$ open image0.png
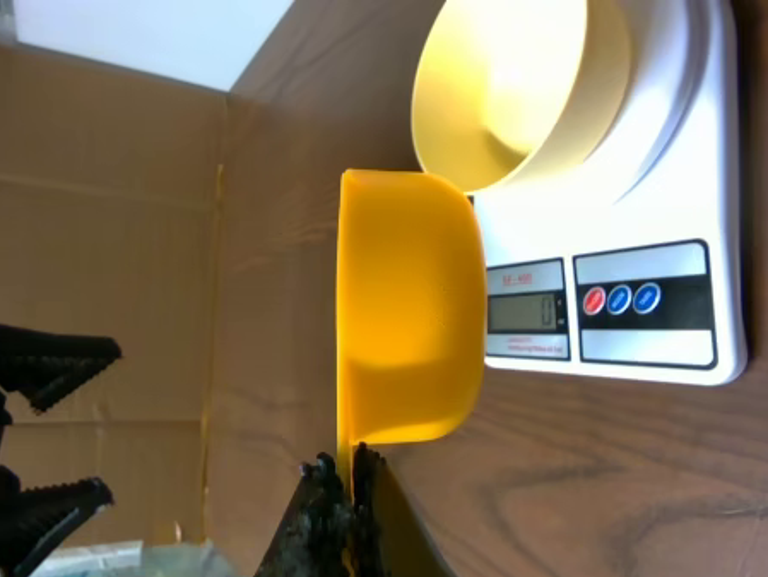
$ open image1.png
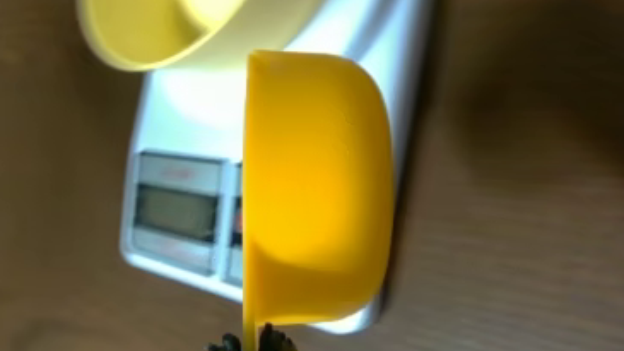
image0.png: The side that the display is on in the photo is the right.
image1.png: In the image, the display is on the left.
